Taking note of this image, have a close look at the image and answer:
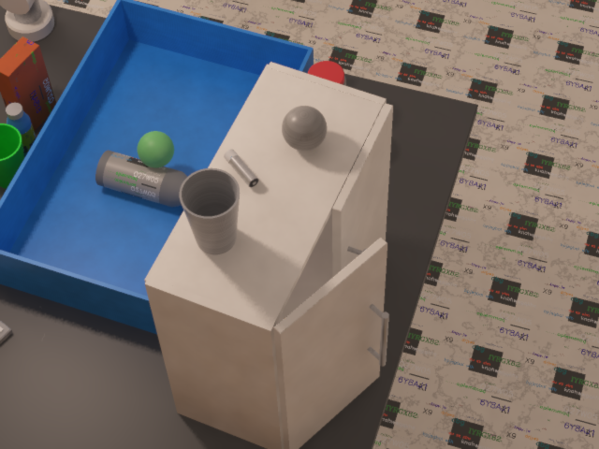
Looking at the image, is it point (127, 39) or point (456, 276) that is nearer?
point (127, 39)

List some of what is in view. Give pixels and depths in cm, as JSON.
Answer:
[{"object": "bottle", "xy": [139, 179], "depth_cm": 234.2}, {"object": "battery", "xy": [241, 167], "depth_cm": 187.9}]

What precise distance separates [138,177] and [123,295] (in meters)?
0.273

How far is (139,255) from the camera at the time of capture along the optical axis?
7.636 ft

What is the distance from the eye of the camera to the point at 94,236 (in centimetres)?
235.2

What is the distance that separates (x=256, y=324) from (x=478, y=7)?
86.24 inches

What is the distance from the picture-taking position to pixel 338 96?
6.455ft

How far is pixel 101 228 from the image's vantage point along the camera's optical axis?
2361mm

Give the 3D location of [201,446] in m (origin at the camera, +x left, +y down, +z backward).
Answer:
(0.161, 0.366, -2.130)

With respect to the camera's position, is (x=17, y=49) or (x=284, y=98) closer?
(x=284, y=98)

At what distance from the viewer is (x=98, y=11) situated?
3.758 metres

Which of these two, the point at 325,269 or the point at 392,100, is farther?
the point at 392,100

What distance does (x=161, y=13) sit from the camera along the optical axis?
249.3 cm

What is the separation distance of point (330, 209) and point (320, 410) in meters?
0.388

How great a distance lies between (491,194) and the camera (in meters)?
3.383

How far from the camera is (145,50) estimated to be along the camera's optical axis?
101.76 inches

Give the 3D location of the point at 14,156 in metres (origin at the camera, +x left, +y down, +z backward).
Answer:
(0.514, -0.122, -2.334)

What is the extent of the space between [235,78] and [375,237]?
1.761ft
